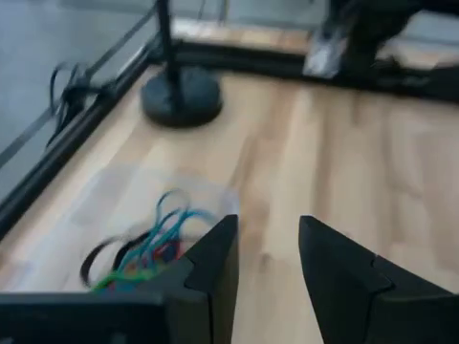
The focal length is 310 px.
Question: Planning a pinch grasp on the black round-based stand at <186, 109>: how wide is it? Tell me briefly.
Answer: The black round-based stand at <186, 109> has a width of 11.6 centimetres.

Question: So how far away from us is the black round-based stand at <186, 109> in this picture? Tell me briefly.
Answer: In camera coordinates, the black round-based stand at <186, 109> has a depth of 43.8 centimetres.

